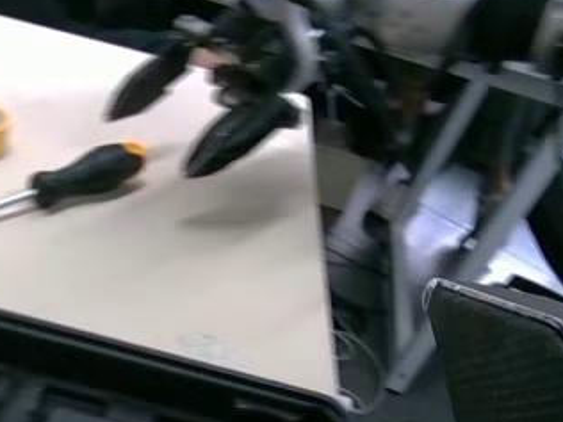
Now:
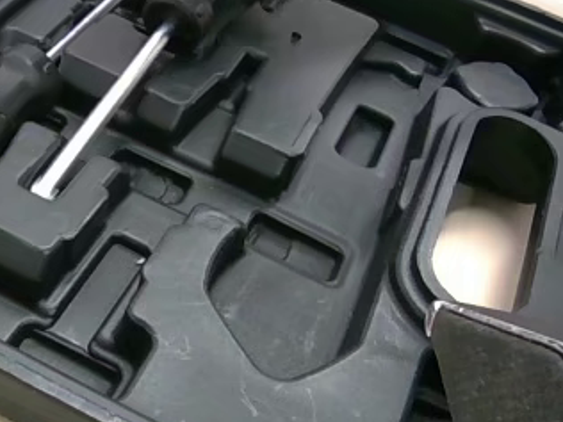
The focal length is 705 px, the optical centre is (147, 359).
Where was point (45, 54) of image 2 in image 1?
out of view
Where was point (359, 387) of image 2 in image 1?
out of view
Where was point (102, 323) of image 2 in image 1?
out of view
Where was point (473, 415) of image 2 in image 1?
on the gripper
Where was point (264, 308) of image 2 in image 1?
out of view
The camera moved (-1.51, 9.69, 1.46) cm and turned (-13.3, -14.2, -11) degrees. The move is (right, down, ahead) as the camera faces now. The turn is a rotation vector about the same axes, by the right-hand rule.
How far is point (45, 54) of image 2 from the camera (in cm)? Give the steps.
In image 1: out of view, so can't triangulate
Depth: about 21.4 cm
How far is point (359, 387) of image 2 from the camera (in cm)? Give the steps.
In image 1: out of view, so can't triangulate
Depth: about 17.6 cm
